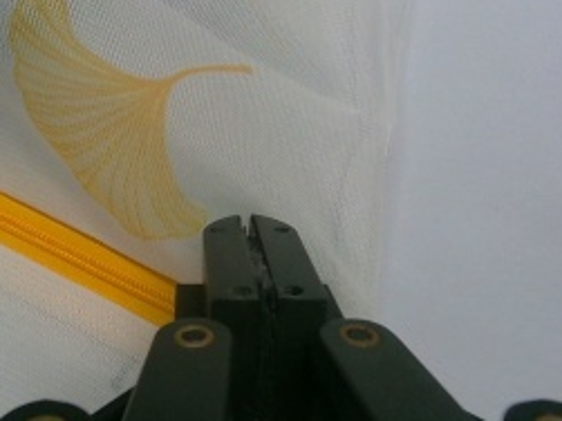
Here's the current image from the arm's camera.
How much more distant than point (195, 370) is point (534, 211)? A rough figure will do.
0.12 m

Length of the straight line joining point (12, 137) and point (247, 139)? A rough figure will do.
0.06 m

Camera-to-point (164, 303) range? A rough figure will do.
0.11 m

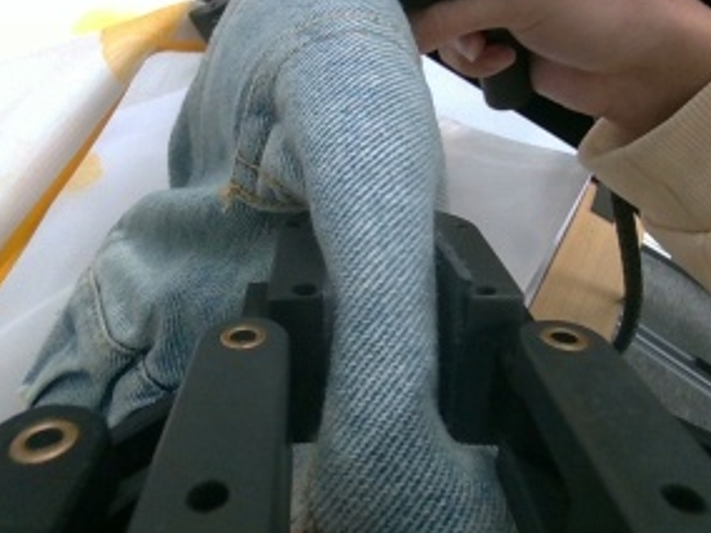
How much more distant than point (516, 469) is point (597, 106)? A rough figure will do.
0.15 m

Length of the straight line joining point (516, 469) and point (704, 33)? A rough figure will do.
0.19 m

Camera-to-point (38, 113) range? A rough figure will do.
0.17 m

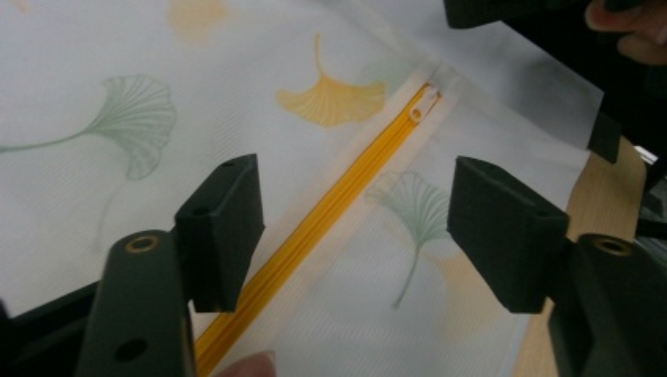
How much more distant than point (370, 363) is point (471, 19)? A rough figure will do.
0.05 m

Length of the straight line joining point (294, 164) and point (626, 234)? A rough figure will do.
0.21 m

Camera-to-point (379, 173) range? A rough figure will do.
0.16 m

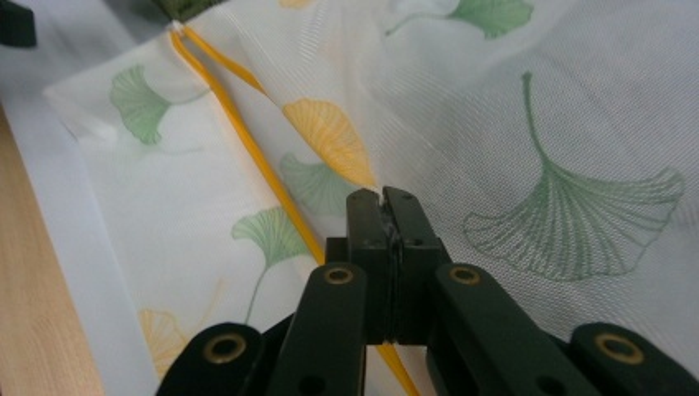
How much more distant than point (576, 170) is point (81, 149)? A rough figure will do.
0.04 m

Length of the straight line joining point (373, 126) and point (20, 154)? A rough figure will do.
0.23 m

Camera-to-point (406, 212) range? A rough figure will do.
0.10 m

